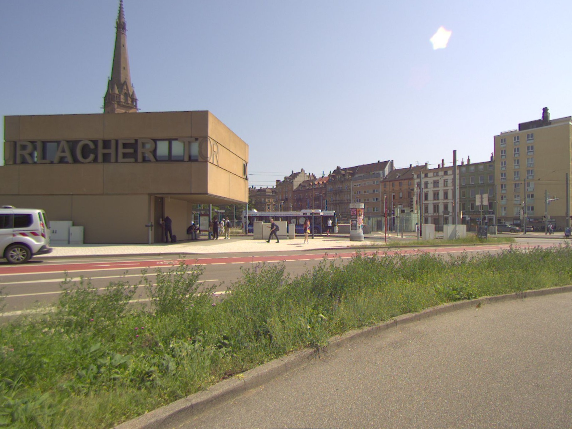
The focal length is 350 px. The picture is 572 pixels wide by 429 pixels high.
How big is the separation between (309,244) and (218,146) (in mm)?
8605

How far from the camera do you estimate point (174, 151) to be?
69.8 feet

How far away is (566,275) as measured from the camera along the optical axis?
753 centimetres

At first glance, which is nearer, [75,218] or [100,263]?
[100,263]

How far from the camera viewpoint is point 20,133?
2246 cm

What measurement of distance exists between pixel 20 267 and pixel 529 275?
41.7 feet

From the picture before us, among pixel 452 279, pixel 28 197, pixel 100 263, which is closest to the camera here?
pixel 452 279

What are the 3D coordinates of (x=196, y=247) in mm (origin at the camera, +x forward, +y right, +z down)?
(18267, -4531, 1626)

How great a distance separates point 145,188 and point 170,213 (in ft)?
10.6

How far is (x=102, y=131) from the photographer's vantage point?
21.6 metres

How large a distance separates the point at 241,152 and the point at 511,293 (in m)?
23.9

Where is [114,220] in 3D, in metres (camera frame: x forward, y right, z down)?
(21.47, -10.08, 0.36)

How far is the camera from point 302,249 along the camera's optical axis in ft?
58.2

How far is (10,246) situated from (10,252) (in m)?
0.19

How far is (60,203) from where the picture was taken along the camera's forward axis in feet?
72.3

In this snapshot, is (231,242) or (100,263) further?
(231,242)

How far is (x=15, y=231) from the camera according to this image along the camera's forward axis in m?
12.1

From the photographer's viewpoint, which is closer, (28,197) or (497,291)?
(497,291)

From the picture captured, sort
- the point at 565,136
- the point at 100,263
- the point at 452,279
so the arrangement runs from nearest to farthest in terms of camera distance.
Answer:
the point at 452,279, the point at 100,263, the point at 565,136

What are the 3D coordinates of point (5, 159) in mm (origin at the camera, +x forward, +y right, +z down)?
(22633, -17052, -3196)

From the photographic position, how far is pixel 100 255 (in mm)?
14833

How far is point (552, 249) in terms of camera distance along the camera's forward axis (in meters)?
10.1

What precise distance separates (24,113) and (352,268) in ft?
80.5
